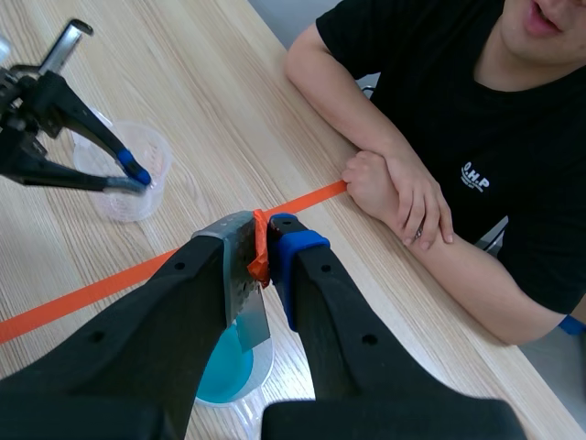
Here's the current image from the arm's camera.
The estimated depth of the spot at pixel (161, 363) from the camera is 7.5 cm.
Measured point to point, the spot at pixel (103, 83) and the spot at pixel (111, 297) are 31.9 cm apart.
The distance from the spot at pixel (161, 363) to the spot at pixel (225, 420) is 34.3 cm.
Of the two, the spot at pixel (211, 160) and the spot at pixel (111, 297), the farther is the spot at pixel (211, 160).
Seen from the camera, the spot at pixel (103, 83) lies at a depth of 51.2 cm.
